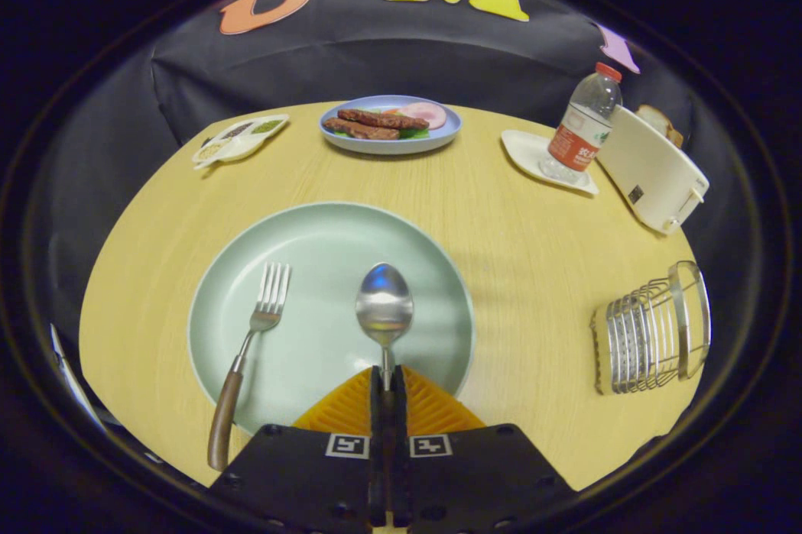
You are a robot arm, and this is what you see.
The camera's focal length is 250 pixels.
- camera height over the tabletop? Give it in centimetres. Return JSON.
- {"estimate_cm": 17.8}
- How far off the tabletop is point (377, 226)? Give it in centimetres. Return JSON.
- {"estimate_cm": 1.7}
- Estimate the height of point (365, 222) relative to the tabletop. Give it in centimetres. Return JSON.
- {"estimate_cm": 1.8}
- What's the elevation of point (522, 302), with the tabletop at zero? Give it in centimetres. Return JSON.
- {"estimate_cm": 0.0}
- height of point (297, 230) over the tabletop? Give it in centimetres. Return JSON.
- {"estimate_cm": 1.6}
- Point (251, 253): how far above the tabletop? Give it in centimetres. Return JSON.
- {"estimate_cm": 1.8}
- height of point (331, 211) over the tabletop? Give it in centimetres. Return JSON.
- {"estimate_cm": 2.5}
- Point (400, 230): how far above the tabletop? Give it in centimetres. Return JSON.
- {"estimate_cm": 2.1}
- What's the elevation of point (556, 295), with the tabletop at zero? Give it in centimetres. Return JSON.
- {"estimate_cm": 0.0}
